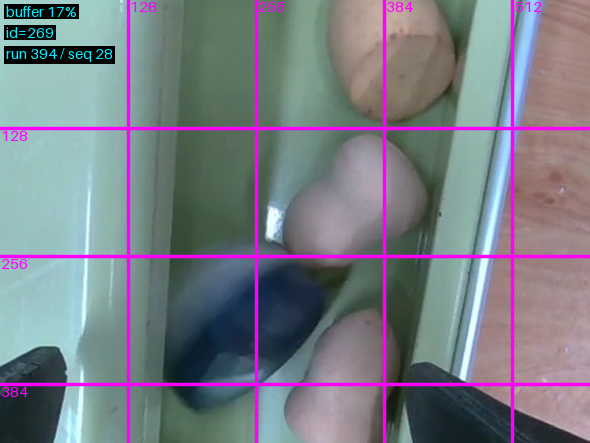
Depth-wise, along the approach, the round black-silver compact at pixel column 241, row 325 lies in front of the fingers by 4 centimeters.
